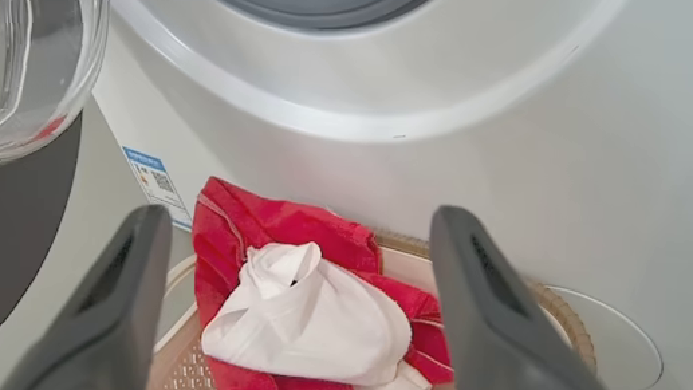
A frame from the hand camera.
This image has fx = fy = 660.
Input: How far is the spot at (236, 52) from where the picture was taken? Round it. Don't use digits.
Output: fifty-two centimetres
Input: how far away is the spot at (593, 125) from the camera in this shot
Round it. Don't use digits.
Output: thirty-seven centimetres
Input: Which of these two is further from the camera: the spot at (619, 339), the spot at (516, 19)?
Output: the spot at (619, 339)
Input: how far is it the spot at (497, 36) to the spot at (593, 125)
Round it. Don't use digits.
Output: seven centimetres
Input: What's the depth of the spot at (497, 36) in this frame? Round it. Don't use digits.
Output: thirty-nine centimetres
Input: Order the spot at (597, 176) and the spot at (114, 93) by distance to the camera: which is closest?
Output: the spot at (597, 176)
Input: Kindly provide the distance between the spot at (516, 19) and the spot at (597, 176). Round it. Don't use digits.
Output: ten centimetres
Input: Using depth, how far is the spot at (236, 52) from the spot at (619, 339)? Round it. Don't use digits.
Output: thirty-five centimetres
